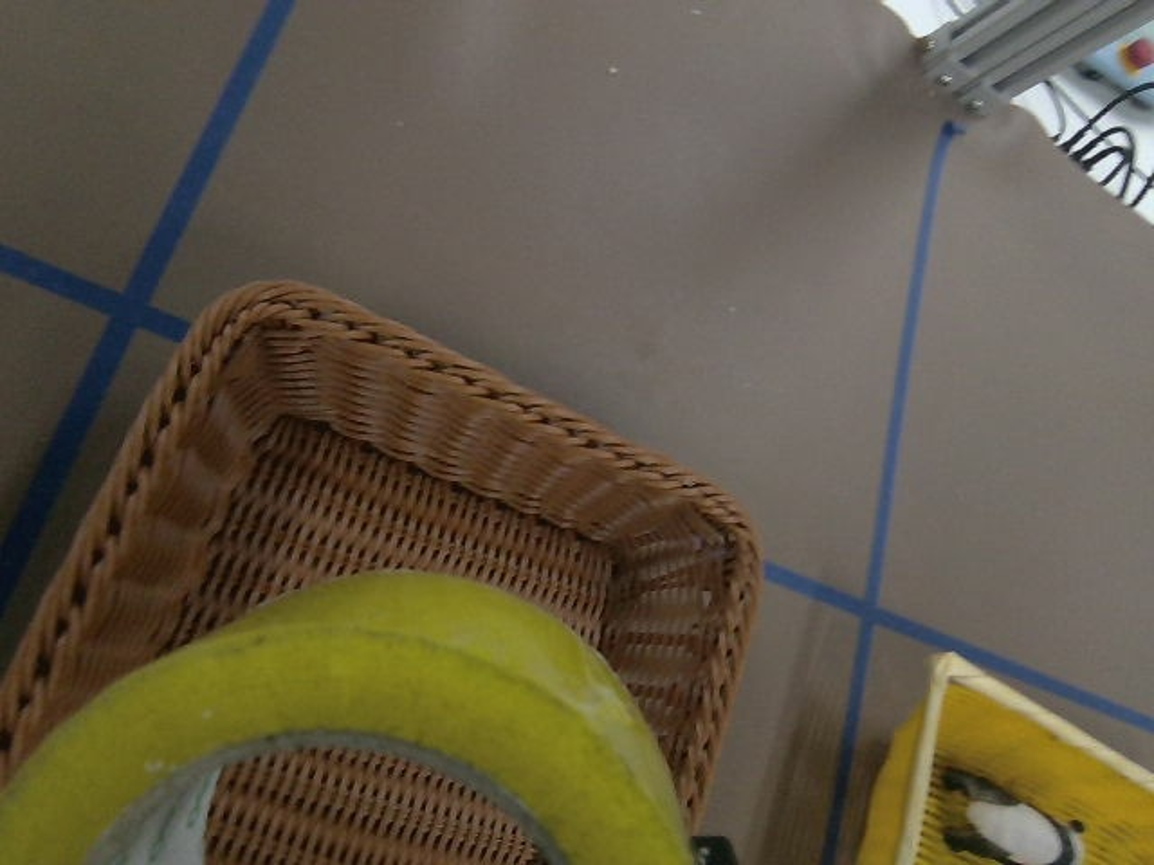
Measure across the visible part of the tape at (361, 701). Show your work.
Physical size: about 9.3 cm
Opposite edges: (71, 719), (642, 719)
Size in pixels = 642 - 71 = 571 px
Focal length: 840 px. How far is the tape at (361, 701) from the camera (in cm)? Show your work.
Depth = focal length * physical size / size in pixels = 840 * 9.3 / 571 = 13.7 cm
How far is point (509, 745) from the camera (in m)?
0.123
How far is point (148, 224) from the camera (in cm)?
34.2
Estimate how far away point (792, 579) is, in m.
0.460
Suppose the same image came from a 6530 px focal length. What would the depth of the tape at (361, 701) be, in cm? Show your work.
Depth = focal length * physical size / size in pixels = 6530 * 9.3 / 571 = 106.4 cm
